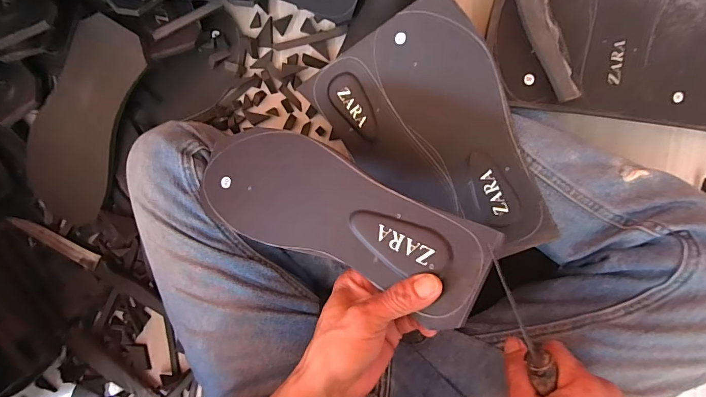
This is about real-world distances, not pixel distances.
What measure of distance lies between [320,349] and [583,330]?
241mm

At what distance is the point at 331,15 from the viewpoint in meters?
0.425

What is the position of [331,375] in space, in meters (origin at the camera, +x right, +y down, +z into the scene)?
(-0.016, 0.123, 0.260)

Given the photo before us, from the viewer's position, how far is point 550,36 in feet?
1.309

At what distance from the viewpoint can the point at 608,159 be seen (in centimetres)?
37.3

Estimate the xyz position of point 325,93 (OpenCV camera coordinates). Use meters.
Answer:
(-0.033, -0.117, 0.423)

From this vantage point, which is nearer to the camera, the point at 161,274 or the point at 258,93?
the point at 161,274

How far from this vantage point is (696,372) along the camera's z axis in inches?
13.06

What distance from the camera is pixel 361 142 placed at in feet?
1.388

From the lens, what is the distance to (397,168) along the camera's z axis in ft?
1.382

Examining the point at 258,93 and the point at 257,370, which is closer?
the point at 257,370

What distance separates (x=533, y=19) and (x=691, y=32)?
0.179 meters

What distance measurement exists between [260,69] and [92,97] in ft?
0.632

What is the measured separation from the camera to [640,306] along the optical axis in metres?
0.339

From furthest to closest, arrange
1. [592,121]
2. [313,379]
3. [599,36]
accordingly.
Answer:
[592,121]
[599,36]
[313,379]

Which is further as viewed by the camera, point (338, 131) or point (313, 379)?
point (338, 131)

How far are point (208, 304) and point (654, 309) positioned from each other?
1.309 feet

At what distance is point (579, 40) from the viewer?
416 mm

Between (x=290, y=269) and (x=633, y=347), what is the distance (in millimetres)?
317

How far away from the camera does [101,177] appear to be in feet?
1.438

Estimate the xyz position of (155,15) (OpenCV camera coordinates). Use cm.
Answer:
(-21.8, -20.1, 40.3)

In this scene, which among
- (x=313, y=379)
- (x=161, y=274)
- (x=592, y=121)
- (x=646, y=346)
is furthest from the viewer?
(x=592, y=121)

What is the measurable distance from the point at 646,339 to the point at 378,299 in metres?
0.238
